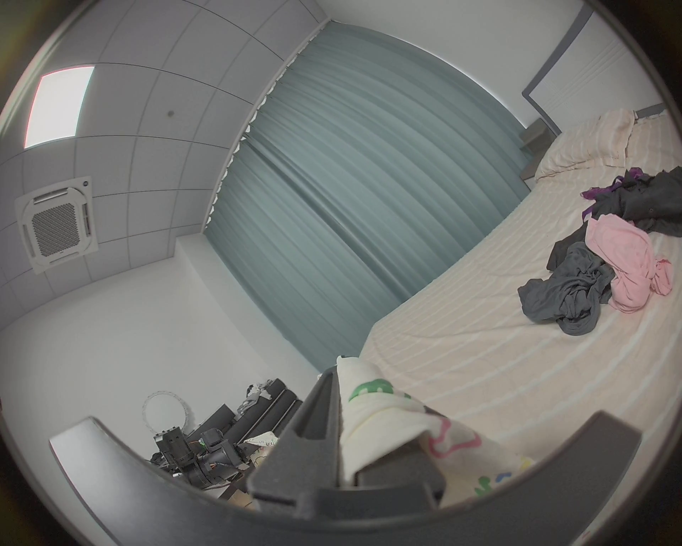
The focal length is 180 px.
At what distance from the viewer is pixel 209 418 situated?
1189 millimetres

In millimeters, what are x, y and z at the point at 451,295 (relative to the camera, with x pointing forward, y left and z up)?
(791, -528, -106)

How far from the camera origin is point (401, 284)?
1.547 m

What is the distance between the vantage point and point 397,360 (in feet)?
2.359

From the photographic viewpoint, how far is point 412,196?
1.316 meters

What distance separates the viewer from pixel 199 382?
156.4 centimetres

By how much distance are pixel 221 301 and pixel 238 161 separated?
1764 millimetres

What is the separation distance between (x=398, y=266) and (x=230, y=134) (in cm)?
237.6

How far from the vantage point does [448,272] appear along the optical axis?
1.042m

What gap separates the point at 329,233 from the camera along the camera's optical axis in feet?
5.531

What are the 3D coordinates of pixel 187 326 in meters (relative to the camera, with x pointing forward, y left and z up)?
(1.848, 1.927, -0.660)

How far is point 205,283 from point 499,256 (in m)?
2.831

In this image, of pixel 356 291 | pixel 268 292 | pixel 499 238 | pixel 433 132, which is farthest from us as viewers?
pixel 268 292

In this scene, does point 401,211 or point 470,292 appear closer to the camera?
point 470,292

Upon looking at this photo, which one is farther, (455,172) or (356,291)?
(356,291)

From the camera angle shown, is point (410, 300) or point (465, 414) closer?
point (465, 414)

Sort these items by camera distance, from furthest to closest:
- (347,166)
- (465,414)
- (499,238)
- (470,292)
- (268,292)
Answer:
(268,292), (347,166), (499,238), (470,292), (465,414)

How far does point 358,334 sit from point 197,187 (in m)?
2.649

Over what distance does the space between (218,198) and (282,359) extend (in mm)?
2344

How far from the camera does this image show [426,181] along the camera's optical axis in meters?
1.242

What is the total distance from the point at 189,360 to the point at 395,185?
9.156 feet

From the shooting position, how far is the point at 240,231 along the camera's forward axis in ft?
7.007

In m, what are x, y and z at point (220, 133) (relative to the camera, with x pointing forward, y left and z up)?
(1.512, 1.352, 1.569)
